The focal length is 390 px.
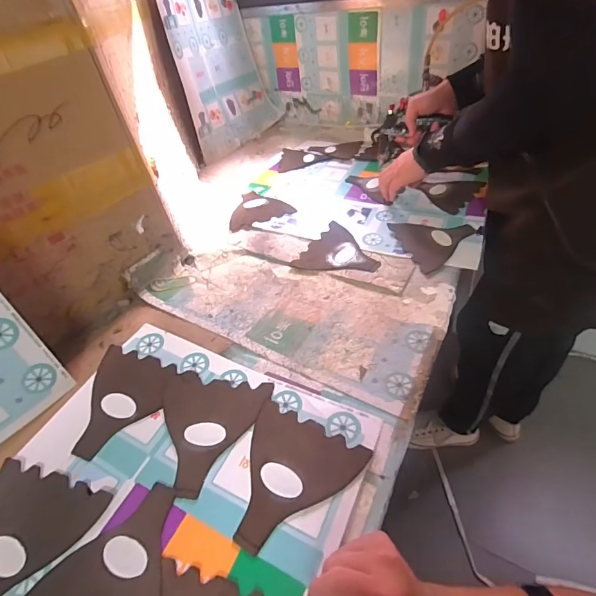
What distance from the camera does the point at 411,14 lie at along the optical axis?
3.171 ft

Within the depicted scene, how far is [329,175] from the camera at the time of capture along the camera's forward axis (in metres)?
0.95

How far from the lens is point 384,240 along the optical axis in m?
0.74

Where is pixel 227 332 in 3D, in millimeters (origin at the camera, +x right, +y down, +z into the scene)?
(-109, 50, 622)

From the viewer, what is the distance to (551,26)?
40.7 centimetres

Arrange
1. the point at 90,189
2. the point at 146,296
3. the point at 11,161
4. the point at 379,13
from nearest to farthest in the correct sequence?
the point at 11,161
the point at 90,189
the point at 146,296
the point at 379,13

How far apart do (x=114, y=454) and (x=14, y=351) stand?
0.19 metres

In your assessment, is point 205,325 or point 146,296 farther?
point 146,296

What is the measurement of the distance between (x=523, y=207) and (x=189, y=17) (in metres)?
0.95

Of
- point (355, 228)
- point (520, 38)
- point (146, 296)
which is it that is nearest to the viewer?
point (520, 38)

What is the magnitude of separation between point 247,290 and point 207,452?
0.936 feet

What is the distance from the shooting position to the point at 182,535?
17.09 inches

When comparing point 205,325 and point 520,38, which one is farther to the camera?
point 205,325

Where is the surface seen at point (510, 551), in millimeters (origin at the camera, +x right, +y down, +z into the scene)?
(533, 629, 1041)

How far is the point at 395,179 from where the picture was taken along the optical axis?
0.76 meters

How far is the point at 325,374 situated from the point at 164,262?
14.72 inches

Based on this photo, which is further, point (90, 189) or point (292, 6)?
point (292, 6)

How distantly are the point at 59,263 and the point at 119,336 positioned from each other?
14.5 centimetres

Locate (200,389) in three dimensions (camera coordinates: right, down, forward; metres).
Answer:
(-0.130, 0.120, 0.550)

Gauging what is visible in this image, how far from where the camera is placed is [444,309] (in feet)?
1.94

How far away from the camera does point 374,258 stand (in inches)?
28.01

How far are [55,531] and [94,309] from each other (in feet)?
1.09

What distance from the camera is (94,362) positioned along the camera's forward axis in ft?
2.00
